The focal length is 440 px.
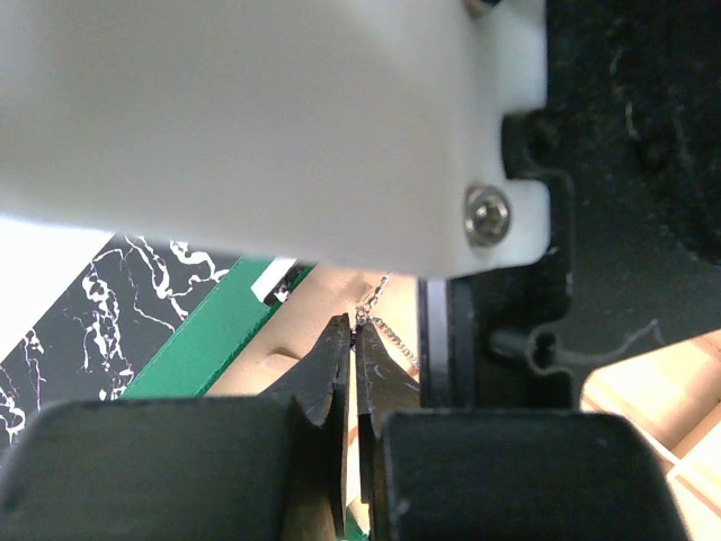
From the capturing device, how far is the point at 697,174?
0.141 feet

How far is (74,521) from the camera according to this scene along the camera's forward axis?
0.095ft

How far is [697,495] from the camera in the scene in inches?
9.70

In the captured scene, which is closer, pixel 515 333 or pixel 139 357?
pixel 515 333

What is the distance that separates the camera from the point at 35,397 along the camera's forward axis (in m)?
0.448

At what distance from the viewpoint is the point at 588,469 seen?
31mm

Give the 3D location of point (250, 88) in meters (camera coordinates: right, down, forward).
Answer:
(-0.008, -0.014, 0.032)

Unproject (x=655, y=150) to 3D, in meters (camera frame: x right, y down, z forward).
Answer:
(0.030, -0.013, 0.044)

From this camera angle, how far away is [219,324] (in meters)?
0.129

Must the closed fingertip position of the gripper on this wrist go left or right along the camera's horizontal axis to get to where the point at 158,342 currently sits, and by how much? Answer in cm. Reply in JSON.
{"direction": "left", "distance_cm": 19.0}

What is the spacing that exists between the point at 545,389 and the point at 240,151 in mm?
38

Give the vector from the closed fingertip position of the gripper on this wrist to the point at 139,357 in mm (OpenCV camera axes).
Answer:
(-210, 60, 266)

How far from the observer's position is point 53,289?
1.563 ft

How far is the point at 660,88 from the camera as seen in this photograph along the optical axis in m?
0.042

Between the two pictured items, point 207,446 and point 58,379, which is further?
point 58,379

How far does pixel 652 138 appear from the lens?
4.4 cm

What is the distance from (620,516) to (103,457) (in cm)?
3.6

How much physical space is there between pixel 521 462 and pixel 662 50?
0.131 ft

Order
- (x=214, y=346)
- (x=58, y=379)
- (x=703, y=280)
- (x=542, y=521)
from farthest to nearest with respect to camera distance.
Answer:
(x=58, y=379)
(x=214, y=346)
(x=703, y=280)
(x=542, y=521)

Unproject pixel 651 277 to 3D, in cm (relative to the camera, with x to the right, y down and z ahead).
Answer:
(3.2, 0.0, 4.8)

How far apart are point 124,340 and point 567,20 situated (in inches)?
18.46

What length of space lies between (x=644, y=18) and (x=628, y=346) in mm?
33

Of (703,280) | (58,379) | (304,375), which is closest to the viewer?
(703,280)

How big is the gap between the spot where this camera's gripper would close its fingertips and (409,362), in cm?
5.3

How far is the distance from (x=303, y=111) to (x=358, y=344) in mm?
88

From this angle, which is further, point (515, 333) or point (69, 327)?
point (69, 327)

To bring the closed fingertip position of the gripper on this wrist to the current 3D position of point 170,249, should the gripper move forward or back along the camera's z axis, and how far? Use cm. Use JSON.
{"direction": "forward", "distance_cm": 28.6}
